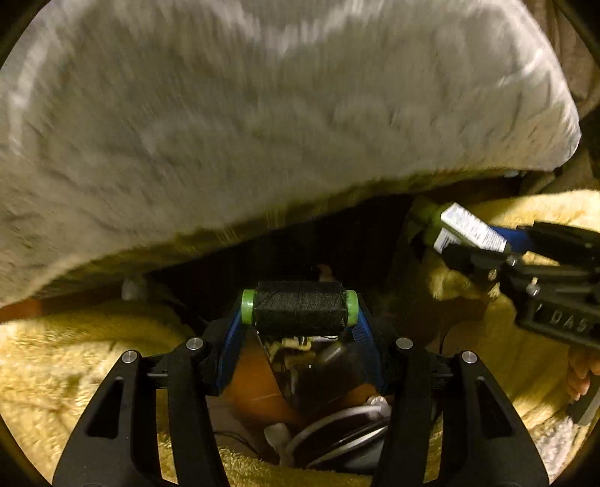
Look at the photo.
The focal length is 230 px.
Q1. Checking: how far is the point at x=382, y=382 from my camera right now in centimetres? Leave out the unit.
A1. 6.1

Q2. Checking: how far is the point at x=180, y=126 from my camera right now in centimetres? Leave out the unit.
A2. 6.2

Q3. Checking: how far is the point at x=187, y=196 from my camera right now in centimetres? Leave out the unit.
A3. 9.3

Q4. Checking: how far is the grey fluffy bed cover at x=263, y=112 from my camera right now in centimetres? Leave out the unit.
A4. 7.1

Q5. Checking: how far is the point at x=118, y=223 from my camera right now in centimetres? Leave out the unit.
A5. 8.6

Q6. Checking: how far is the point at x=177, y=187 from my camera right now in centimetres? Leave out the unit.
A6. 8.5

